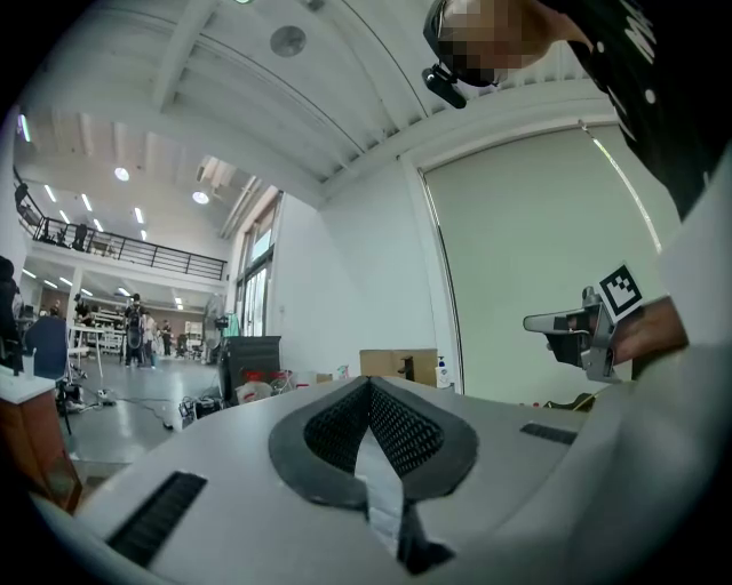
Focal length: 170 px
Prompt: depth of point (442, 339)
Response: Approx. 0.98 m

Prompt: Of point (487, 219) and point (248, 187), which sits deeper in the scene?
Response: Point (248, 187)

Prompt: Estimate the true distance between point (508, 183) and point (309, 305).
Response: Approx. 2.18 m

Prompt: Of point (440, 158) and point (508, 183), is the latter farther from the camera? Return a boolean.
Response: False

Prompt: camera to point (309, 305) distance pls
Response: Approx. 1.83 m

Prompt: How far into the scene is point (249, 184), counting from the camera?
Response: Approx. 3.58 m

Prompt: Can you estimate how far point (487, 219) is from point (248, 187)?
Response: Approx. 5.31 m

